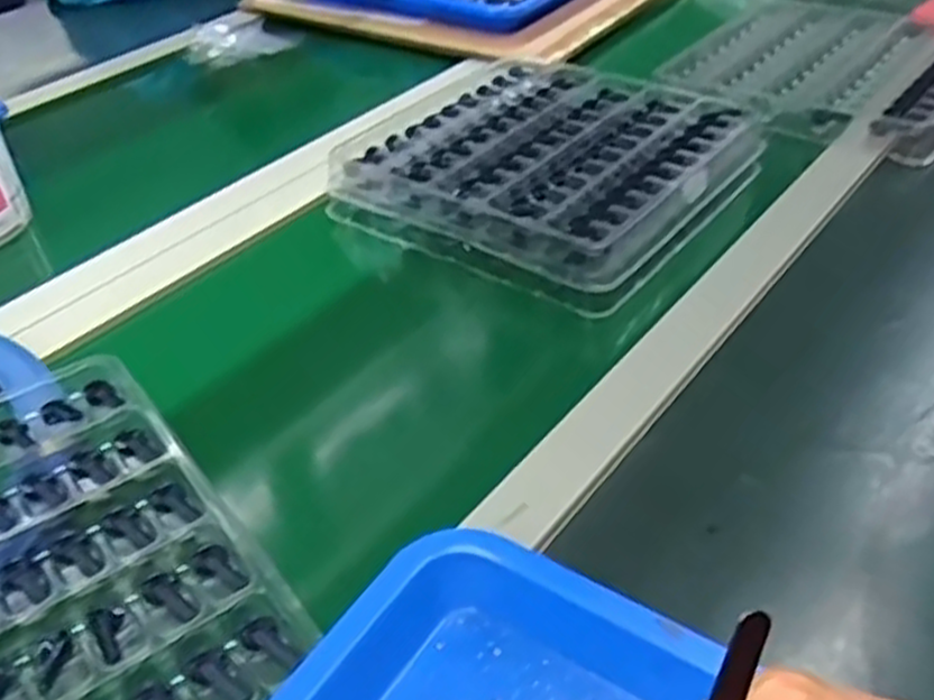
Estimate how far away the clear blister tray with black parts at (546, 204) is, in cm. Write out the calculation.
Opposite edges: (329, 212), (765, 140)
True size ≈ 34.8 cm
Size in pixels = √((765 - 329)² + (212 - 140)²) = 442 px
Focal length ≈ 880 px
Depth = focal length · true size / size in pixels = 880 · 34.8 / 442 = 69.3 cm
